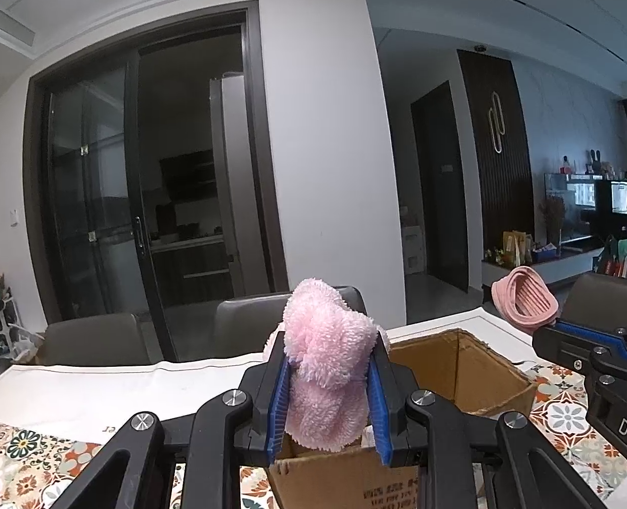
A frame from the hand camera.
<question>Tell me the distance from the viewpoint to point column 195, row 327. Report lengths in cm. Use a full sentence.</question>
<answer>In this image, the depth of point column 195, row 327 is roughly 271.8 cm.</answer>
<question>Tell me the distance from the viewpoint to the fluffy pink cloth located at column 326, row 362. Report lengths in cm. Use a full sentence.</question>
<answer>In this image, the depth of the fluffy pink cloth located at column 326, row 362 is roughly 9.5 cm.</answer>
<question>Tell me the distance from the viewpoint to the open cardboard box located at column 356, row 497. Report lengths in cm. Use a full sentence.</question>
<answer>In this image, the depth of the open cardboard box located at column 356, row 497 is roughly 18.7 cm.</answer>
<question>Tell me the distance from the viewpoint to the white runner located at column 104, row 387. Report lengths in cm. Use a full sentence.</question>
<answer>In this image, the depth of the white runner located at column 104, row 387 is roughly 52.3 cm.</answer>
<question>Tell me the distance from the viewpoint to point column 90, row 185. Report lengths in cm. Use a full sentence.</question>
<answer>In this image, the depth of point column 90, row 185 is roughly 137.2 cm.</answer>
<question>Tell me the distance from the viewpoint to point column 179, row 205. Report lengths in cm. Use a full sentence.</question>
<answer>In this image, the depth of point column 179, row 205 is roughly 329.9 cm.</answer>
